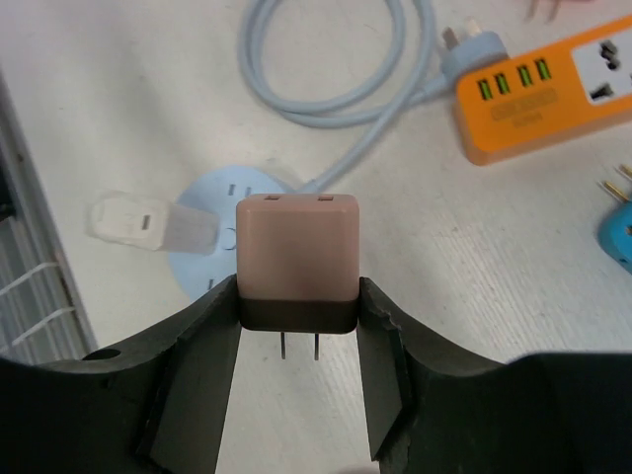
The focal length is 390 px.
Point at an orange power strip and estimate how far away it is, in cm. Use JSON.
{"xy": [563, 91], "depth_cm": 20.8}
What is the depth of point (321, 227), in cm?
12.2
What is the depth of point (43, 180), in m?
0.35
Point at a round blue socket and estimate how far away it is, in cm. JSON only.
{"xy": [215, 193], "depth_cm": 26.6}
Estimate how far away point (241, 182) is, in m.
0.26
